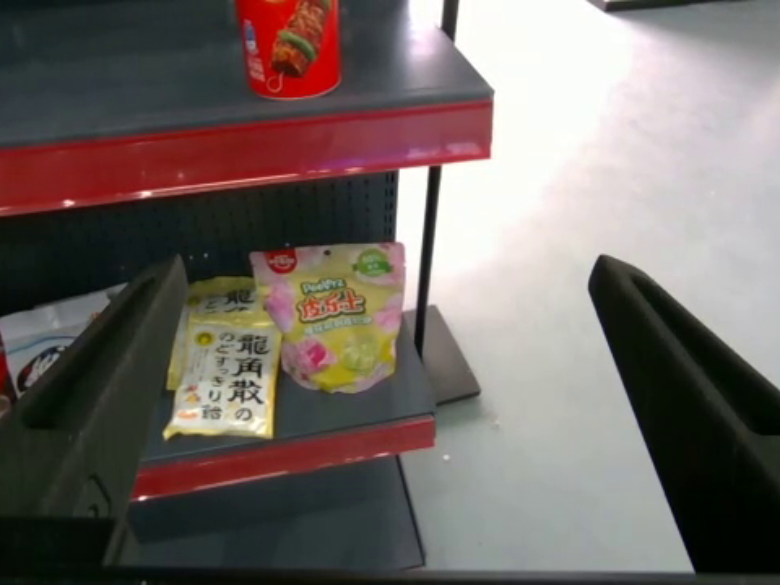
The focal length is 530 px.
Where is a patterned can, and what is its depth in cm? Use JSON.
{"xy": [290, 26], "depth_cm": 33.3}
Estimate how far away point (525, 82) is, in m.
2.614
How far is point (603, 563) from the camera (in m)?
1.082
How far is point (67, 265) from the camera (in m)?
0.768
